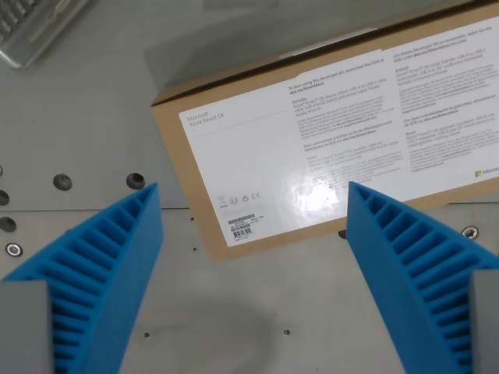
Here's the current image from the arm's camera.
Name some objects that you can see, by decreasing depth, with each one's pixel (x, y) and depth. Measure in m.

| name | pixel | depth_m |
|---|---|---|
| clear plastic container | [28, 27] | 0.378 |
| brown cardboard box | [167, 107] | 0.365 |

